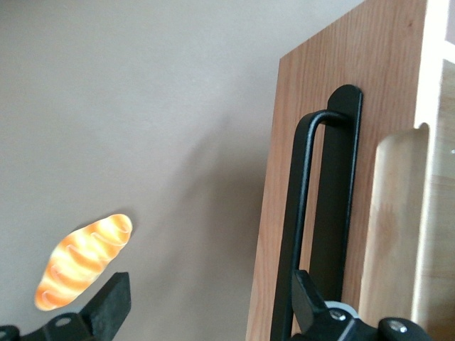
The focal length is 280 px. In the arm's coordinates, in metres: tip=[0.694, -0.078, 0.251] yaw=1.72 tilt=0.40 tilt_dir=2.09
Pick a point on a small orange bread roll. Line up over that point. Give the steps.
Small orange bread roll: at (82, 258)
Going straight down, the gripper lands at: (156, 208)
Offset right in the picture ~ -0.094 m
Offset up in the picture ~ -0.057 m
Picture right, in the arm's axes = (cos(yaw), sin(yaw)) = (cos(1.72), sin(1.72)) = (-0.149, 0.989)
Picture up, in the arm's axes = (-sin(yaw), cos(yaw)) = (-0.989, -0.149)
Move = offset right * picture right + offset up * picture up = -0.094 * (-0.149, 0.989) + (-0.057) * (-0.989, -0.149) = (0.070, -0.084) m
Target = tip + move = (0.694, -0.078) + (0.070, -0.084) = (0.764, -0.162) m
Length of the move = sqrt(0.070**2 + (-0.084)**2) = 0.109 m
Lined up already (within 0.02 m)? 0.109 >= 0.02, so no
